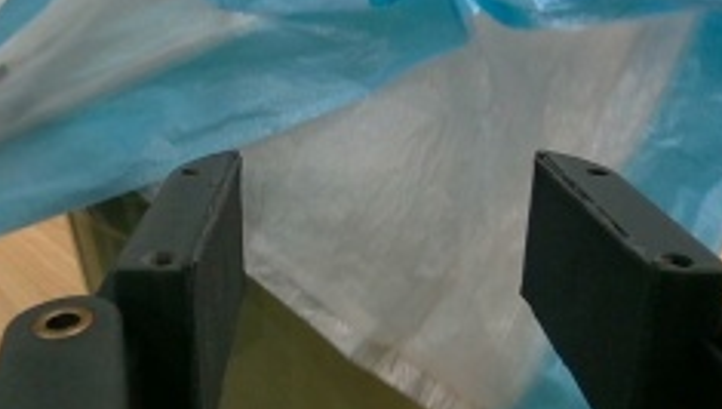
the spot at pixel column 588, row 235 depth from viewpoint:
0.08 m
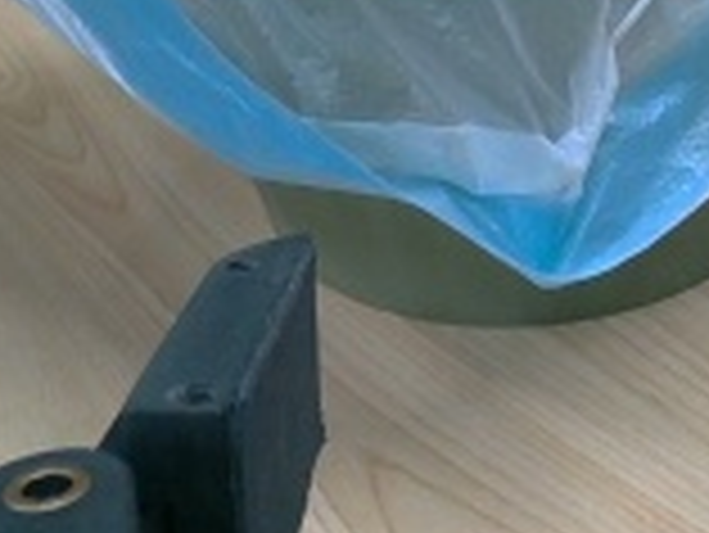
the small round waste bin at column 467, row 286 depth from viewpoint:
0.23 m
